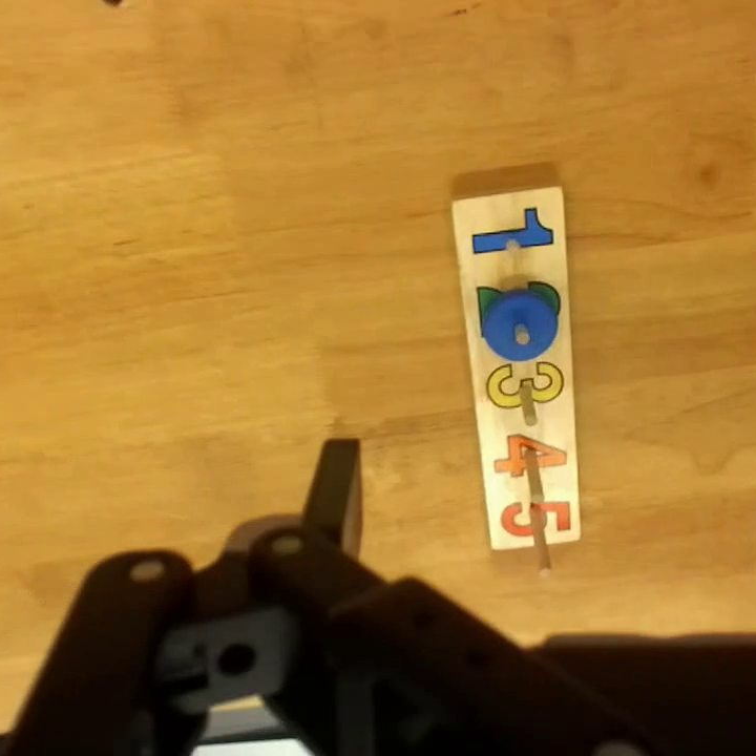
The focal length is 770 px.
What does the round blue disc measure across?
3.8 centimetres
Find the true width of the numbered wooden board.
5.4 centimetres
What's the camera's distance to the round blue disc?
39.2 centimetres
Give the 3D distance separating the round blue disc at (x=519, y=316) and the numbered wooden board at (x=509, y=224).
4.7 centimetres
